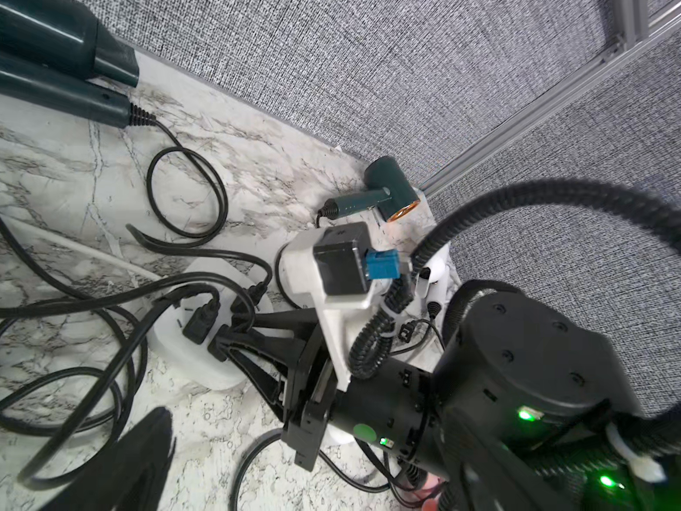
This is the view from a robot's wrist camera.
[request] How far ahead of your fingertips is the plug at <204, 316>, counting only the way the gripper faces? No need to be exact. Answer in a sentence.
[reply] Looking down the gripper's axis, the fingertips are behind the plug at <204, 316> by 12 cm.
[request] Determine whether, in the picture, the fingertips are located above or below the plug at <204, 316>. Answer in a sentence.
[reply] In the picture, the fingertips are below the plug at <204, 316>.
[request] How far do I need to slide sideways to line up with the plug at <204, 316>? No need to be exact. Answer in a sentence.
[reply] Measured sideways from the fingers, the position of the plug at <204, 316> is 8 cm to the left.
